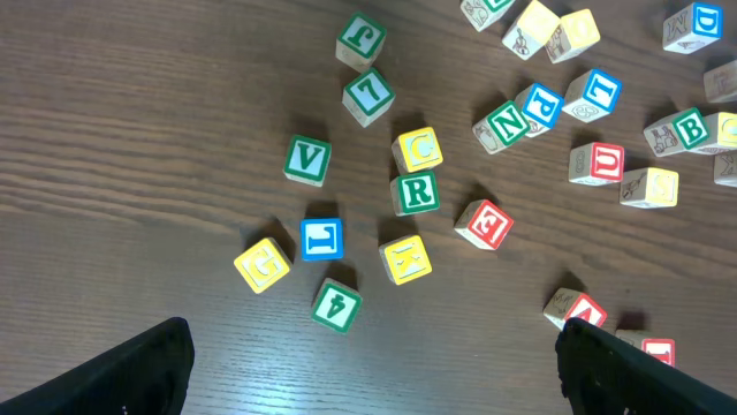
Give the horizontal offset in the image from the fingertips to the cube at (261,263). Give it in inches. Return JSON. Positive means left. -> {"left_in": 3.1}
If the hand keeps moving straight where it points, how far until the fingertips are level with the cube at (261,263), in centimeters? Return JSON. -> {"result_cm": 15.5}
